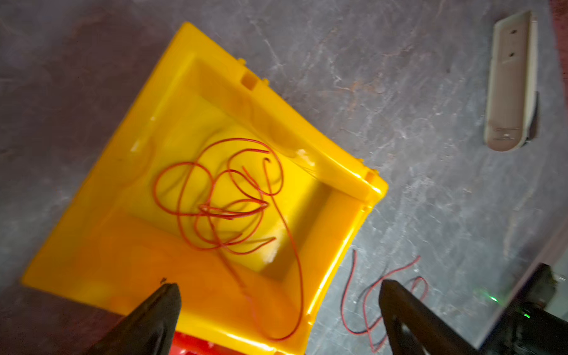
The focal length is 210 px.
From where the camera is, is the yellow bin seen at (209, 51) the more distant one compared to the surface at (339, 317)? No
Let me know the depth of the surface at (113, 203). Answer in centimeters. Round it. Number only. 10
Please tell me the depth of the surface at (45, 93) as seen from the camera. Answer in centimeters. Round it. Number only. 13
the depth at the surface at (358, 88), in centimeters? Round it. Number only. 21
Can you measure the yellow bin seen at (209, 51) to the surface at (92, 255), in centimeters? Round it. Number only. 10
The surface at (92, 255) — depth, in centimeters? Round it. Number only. 10
